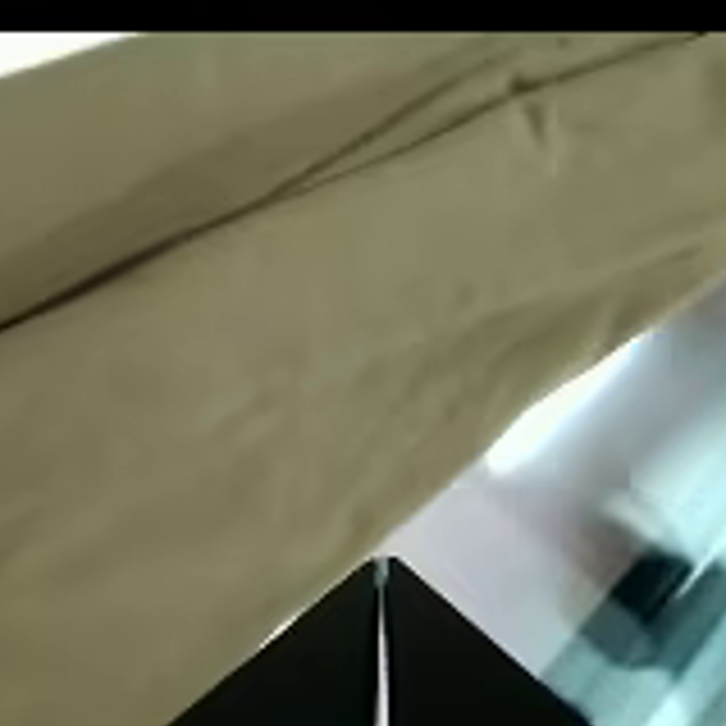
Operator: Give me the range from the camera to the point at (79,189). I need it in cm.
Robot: About 26.4 cm.
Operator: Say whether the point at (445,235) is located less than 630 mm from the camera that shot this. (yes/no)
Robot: Yes.
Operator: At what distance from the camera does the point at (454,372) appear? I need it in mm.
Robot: About 379 mm.
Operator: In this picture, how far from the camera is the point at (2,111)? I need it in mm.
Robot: About 247 mm.
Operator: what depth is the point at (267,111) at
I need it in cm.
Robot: About 30.0 cm.
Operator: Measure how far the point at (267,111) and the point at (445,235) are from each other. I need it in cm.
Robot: About 8.5 cm.
